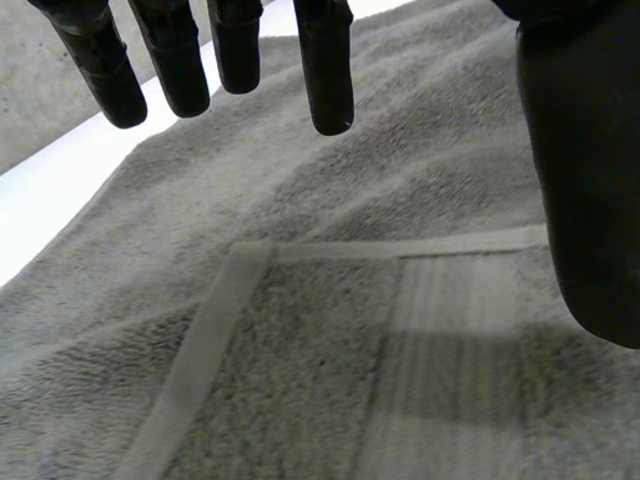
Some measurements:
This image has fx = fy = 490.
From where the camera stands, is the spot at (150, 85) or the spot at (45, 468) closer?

The spot at (45, 468)

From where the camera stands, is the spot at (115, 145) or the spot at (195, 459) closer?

The spot at (195, 459)

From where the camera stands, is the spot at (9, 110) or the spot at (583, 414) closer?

The spot at (583, 414)

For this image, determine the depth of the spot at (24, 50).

58.2 cm

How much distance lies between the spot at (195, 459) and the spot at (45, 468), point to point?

5.5 cm

